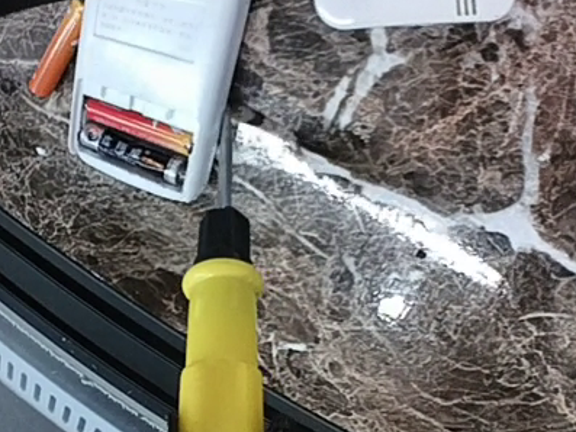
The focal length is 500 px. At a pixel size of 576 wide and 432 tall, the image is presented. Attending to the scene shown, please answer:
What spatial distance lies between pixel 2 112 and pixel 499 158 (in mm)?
197

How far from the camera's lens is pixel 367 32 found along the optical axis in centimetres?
14.1

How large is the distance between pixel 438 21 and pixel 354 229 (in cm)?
7.4

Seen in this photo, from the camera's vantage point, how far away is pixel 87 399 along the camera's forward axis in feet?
0.788

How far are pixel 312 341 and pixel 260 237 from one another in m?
0.046

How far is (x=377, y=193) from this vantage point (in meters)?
0.159

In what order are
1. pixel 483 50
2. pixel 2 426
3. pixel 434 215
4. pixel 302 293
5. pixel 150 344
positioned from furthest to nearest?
pixel 2 426 → pixel 150 344 → pixel 302 293 → pixel 434 215 → pixel 483 50

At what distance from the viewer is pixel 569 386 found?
164 mm

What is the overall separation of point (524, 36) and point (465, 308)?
3.57 inches

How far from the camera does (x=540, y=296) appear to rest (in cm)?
15.6

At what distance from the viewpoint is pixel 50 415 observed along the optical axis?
259 mm

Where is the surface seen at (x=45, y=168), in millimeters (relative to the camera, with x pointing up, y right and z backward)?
(20, -103, -193)

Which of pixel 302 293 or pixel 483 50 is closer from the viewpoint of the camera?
pixel 483 50

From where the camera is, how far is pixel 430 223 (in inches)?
6.21

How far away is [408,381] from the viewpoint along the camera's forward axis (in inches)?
7.19

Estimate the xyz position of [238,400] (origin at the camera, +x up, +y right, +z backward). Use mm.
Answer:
(-35, -9, -89)

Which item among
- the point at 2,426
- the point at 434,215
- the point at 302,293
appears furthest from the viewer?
the point at 2,426

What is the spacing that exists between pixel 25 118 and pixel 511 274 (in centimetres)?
19.8

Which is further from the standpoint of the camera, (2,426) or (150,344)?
(2,426)

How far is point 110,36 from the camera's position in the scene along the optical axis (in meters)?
0.143

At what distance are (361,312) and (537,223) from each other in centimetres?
6.9

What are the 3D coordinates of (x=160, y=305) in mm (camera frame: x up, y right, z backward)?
(-38, -53, -202)

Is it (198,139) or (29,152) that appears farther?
(29,152)
